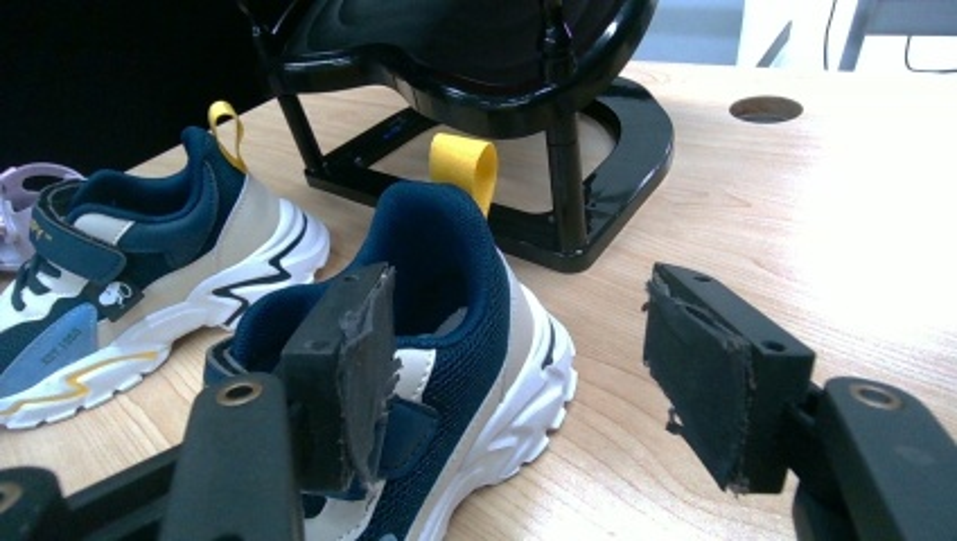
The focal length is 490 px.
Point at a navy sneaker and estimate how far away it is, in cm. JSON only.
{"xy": [163, 251], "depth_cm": 25.0}
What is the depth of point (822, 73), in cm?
40.4
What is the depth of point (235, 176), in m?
0.267
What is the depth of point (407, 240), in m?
0.177
